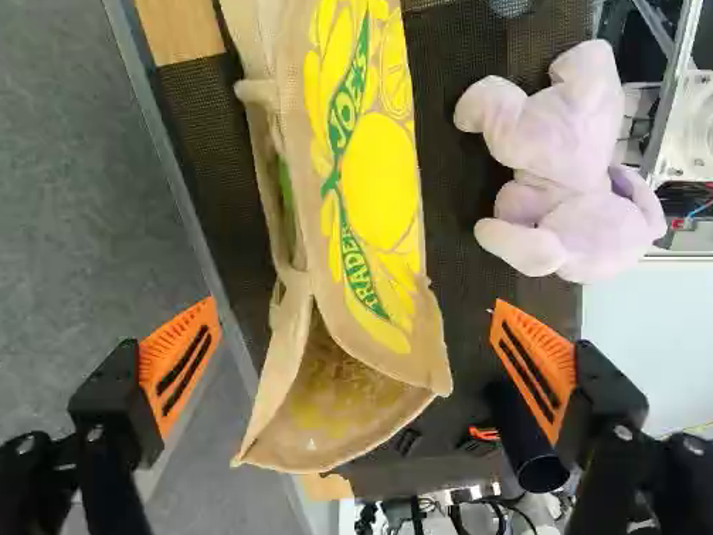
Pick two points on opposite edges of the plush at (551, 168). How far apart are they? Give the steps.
True size ~ 23.8 cm
Endpoints: (528, 95), (587, 281)
Apparent size = sqrt((587 - 528)**2 + (281 - 95)**2) = 195 px
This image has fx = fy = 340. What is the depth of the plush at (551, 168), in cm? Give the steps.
Distance = focal length * true size / apparent size = 340 * 23.8 / 195 = 41.5 cm
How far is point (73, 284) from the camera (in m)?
0.325
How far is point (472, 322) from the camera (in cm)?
63.7
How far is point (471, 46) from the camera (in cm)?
47.9
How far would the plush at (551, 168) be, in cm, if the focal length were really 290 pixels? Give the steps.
Distance = focal length * true size / apparent size = 290 * 23.8 / 195 = 35.4 cm
